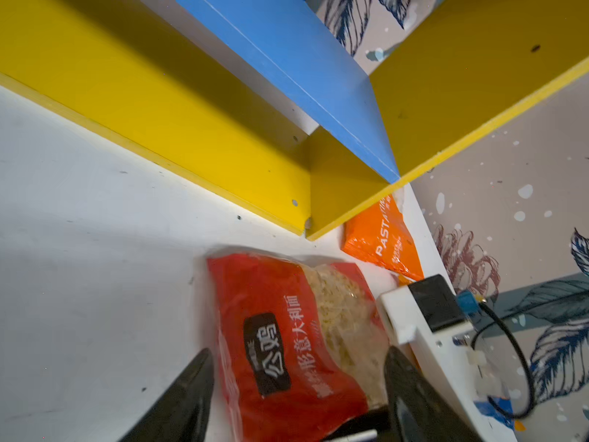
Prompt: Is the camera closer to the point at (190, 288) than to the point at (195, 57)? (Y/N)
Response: Y

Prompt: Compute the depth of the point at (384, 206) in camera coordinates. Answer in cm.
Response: 45.3

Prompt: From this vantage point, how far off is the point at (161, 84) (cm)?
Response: 26.8

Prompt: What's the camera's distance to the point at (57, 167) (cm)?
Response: 18.5

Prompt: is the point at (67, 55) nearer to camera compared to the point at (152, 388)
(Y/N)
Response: N

